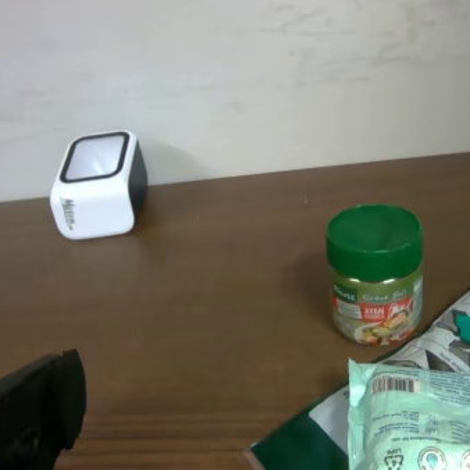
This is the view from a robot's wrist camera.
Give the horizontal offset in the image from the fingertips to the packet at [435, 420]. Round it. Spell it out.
right by seven centimetres
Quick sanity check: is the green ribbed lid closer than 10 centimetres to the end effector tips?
no
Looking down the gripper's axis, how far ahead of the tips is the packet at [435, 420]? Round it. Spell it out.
nine centimetres
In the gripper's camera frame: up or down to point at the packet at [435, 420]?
down
